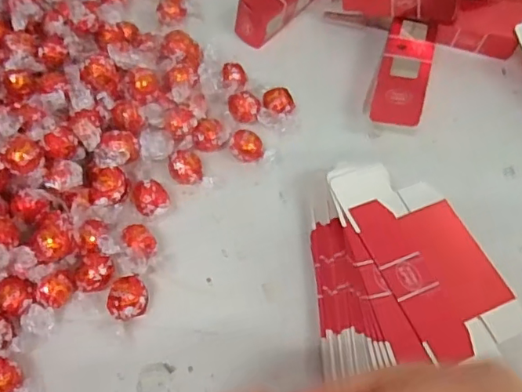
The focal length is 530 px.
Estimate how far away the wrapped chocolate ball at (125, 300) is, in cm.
40.6
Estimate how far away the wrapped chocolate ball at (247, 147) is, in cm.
47.9
